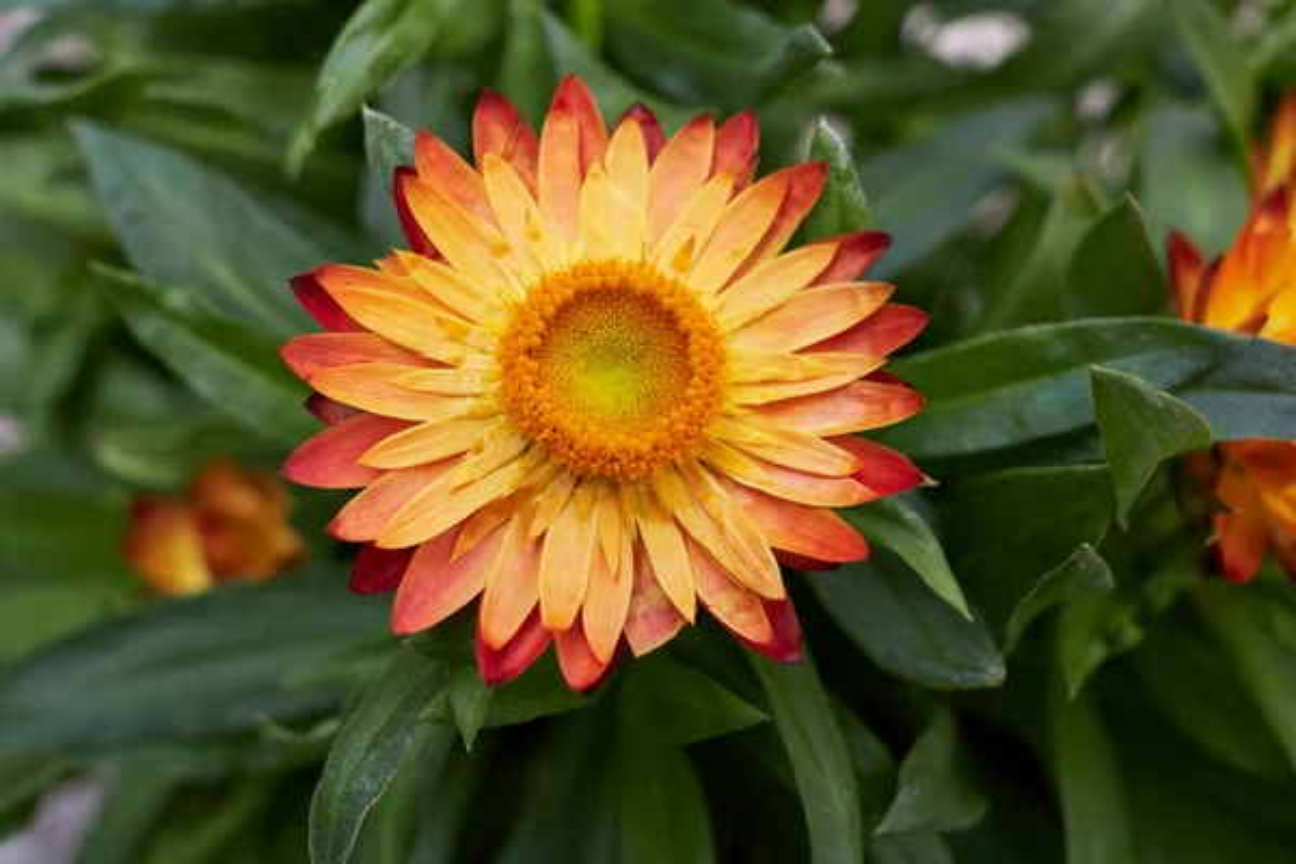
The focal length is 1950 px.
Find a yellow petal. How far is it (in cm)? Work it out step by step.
Location: (569, 560)
Edge pixels: (554, 629), (584, 482)
Span in pixels = √((584 − 554)² + (629 − 482)²) = 150 px
Physical span ≈ 1.3 cm
Depth = focal length × physical span ÷ span in pixels = 1950 × 1.3 ÷ 150 = 16.9 cm
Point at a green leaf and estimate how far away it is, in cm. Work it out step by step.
Location: (1044, 379)
Edge pixels: (880, 435), (1294, 353)
Span in pixels = √((1294 − 880)² + (435 − 353)²) = 422 px
Physical span ≈ 4.1 cm
Depth = focal length × physical span ÷ span in pixels = 1950 × 4.1 ÷ 422 = 18.9 cm
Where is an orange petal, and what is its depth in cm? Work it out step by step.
Location: (845, 409)
Edge pixels: (761, 415), (925, 400)
Span in pixels = √((925 − 761)² + (415 − 400)²) = 165 px
Physical span ≈ 1.4 cm
Depth = focal length × physical span ÷ span in pixels = 1950 × 1.4 ÷ 165 = 16.5 cm
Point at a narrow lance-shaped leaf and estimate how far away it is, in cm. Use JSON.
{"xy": [1141, 430], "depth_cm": 17.1}
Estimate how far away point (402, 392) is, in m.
0.17
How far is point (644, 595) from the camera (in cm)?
16.4
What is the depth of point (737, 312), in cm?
17.2
